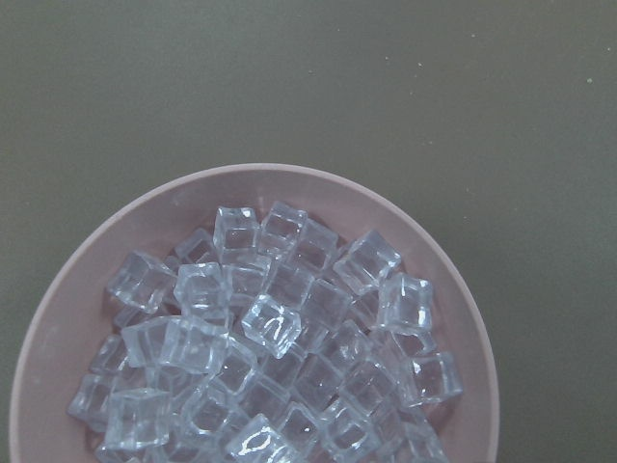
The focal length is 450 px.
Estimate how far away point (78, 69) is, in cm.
33.0
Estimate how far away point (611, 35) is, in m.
0.345
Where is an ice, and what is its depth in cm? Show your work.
Pixel: (142, 282)
Opposite edges: (127, 304), (157, 259)
Size in pixels = √((157 − 127)² + (304 − 259)²) = 54 px
True size ≈ 2.6 cm
Distance from the camera = focal length × true size ÷ size in pixels = 450 × 2.6 ÷ 54 = 21.7 cm
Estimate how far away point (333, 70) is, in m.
0.333
